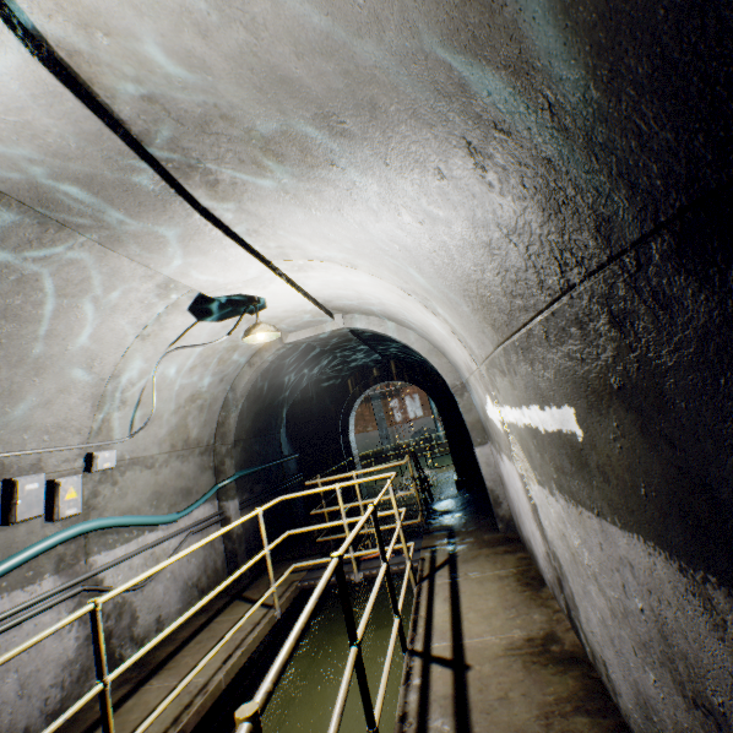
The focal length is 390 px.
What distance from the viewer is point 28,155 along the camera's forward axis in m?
2.02

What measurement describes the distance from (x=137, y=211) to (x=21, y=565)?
3280 mm

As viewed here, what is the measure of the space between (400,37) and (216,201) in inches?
86.6

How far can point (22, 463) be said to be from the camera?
367cm

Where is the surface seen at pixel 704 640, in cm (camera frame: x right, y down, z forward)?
(104, 84, 124)

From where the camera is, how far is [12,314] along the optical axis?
310 cm

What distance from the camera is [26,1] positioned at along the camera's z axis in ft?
4.81

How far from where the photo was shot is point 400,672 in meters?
4.83

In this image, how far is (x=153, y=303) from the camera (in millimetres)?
4125

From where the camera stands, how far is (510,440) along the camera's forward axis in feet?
11.6

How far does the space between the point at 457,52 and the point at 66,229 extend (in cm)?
302

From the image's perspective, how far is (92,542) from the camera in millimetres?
4297

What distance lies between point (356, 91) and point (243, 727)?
2.07 meters

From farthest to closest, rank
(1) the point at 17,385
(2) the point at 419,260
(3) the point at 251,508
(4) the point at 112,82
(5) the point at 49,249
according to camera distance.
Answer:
(3) the point at 251,508, (1) the point at 17,385, (5) the point at 49,249, (2) the point at 419,260, (4) the point at 112,82

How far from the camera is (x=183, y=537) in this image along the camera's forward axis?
5668mm

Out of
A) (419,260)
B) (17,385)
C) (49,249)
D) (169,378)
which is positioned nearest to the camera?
(419,260)

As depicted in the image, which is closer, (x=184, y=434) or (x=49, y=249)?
(x=49, y=249)

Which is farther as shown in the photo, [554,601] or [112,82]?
[554,601]

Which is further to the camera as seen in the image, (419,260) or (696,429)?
(419,260)

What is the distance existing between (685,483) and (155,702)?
4.64 metres

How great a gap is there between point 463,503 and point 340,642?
343 cm

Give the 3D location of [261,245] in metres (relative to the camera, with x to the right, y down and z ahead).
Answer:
(-1.00, -1.16, 3.71)

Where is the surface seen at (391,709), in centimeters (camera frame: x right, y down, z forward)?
(26, 364, 426)
